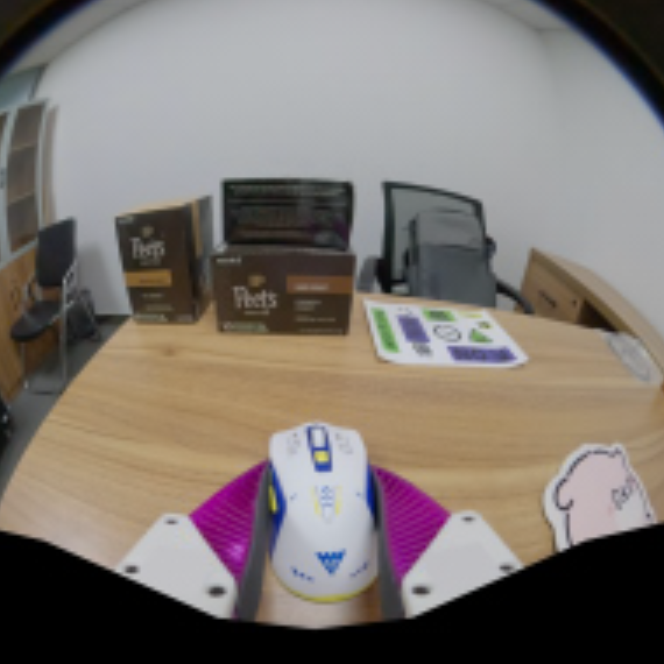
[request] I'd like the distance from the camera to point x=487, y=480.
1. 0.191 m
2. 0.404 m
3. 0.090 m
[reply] 1
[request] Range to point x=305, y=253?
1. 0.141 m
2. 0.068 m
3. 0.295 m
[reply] 3
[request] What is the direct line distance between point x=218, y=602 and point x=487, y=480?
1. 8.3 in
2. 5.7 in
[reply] 1
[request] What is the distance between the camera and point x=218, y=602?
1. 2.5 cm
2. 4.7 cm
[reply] 2
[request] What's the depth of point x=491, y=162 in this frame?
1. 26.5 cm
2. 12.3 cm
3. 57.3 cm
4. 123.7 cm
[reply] 4
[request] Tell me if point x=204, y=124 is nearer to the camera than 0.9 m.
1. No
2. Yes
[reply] 1
